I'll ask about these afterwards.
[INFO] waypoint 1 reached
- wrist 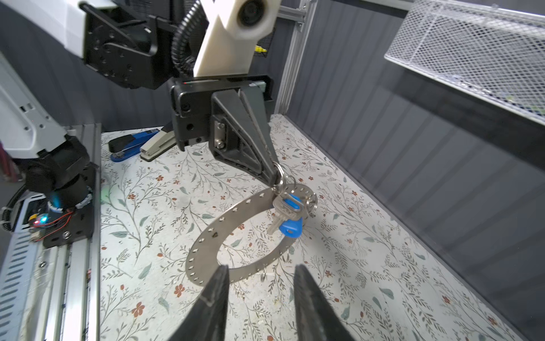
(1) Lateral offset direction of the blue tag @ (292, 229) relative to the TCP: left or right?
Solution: right
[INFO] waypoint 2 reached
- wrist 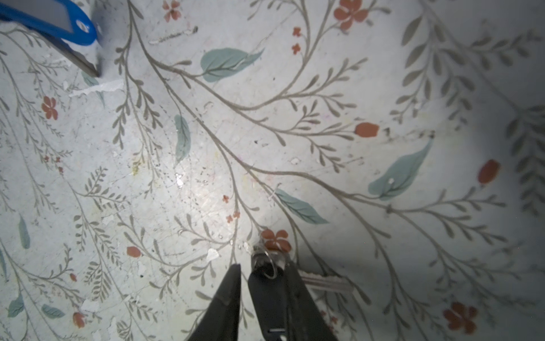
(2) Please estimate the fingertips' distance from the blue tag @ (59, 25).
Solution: approx. 14.9 centimeters
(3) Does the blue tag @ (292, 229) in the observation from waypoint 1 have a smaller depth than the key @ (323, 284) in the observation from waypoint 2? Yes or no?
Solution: no
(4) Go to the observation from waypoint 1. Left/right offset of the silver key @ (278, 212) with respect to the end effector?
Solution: right: 1.5 centimeters
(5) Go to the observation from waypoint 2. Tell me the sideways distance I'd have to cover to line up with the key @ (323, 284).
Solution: right: 3.3 centimeters
